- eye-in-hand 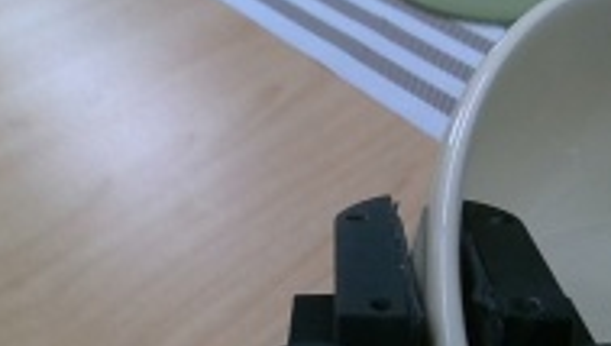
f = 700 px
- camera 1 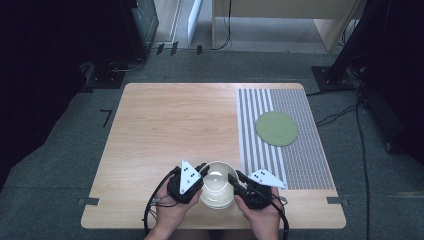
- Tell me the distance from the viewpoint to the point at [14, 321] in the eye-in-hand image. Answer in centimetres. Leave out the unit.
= 26.5
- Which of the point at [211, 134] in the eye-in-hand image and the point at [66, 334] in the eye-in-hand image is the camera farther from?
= point at [211, 134] in the eye-in-hand image
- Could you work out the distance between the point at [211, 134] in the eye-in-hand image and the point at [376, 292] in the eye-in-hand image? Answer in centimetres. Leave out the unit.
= 25.7
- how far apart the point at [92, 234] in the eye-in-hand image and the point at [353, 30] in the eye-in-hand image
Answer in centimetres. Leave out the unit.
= 17.2
